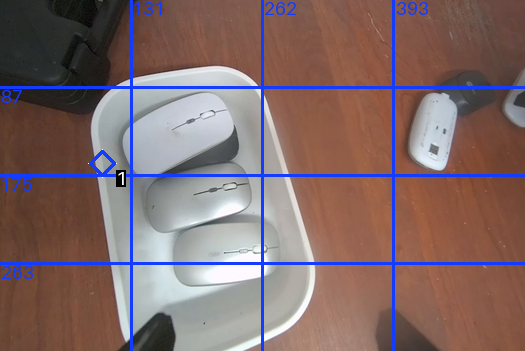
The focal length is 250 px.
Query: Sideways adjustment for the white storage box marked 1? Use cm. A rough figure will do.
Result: Should be 15 cm left.
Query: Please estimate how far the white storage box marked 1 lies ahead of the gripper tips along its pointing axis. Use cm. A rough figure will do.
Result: Roughly 13 cm ahead of the tips.
